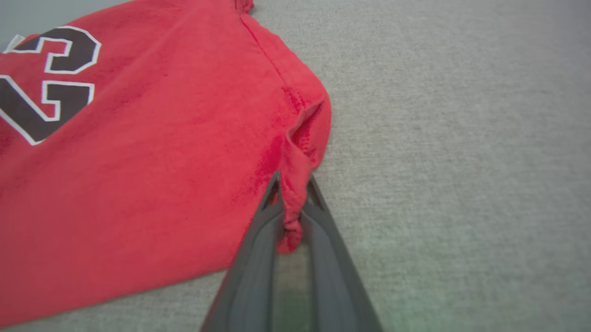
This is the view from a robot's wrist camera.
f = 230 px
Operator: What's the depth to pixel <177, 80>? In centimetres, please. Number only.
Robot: 13.6
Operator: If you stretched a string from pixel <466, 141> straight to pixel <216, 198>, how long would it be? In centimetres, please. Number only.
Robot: 11.5
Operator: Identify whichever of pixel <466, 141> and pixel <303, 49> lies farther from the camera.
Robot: pixel <303, 49>
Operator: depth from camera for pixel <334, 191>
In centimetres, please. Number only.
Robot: 9.5
